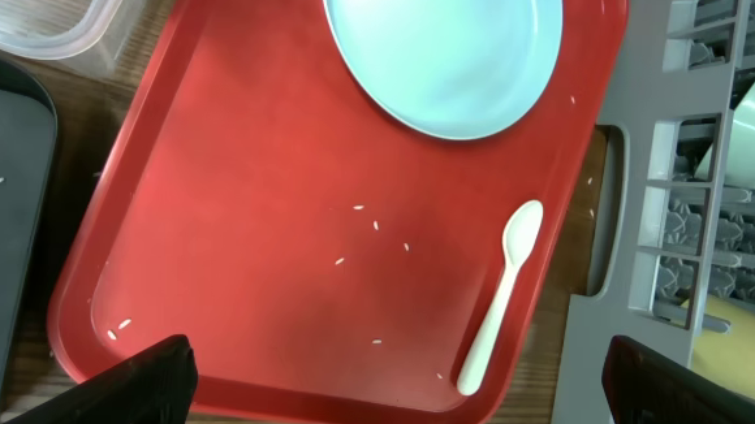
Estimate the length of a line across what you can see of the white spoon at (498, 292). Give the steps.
Physical size: about 15.7 cm
Edges: (462, 392), (532, 200)
Size in pixels = sqrt((532 - 462)^2 + (392 - 200)^2) = 204 px
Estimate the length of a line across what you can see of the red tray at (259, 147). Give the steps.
Physical size: about 30.0 cm
Edges: (131, 107), (554, 242)
Size in pixels = sqrt((554 - 131)^2 + (242 - 107)^2) = 444 px
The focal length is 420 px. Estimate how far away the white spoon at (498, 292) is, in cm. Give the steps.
Distance = focal length * physical size / size in pixels = 420 * 15.7 / 204 = 32.3 cm
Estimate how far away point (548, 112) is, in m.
0.345
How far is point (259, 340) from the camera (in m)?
0.256
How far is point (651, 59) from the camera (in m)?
0.336
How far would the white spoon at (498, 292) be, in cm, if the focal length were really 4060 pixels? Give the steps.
Distance = focal length * physical size / size in pixels = 4060 * 15.7 / 204 = 312.5 cm
